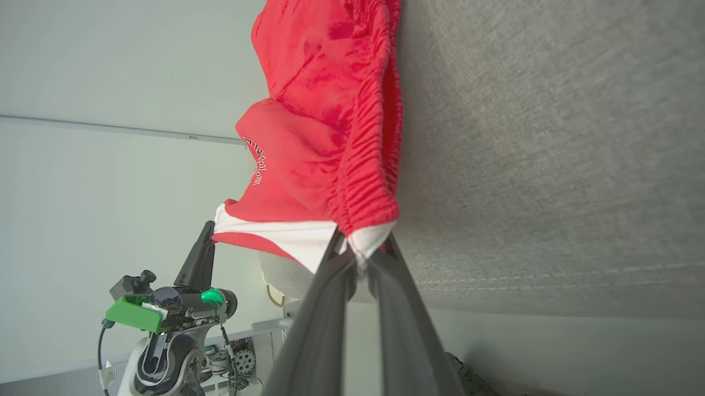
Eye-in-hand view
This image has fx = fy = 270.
| estimated depth of the spot at pixel (498,229) | 0.122 metres |
| distance camera to the shorts at (330,110) | 0.163 metres |
| farther-by the spot at pixel (223,176) vs the spot at pixel (524,172) | 1.249 metres |
| distance between the shorts at (330,110) and the spot at pixel (498,229) | 0.111 metres |
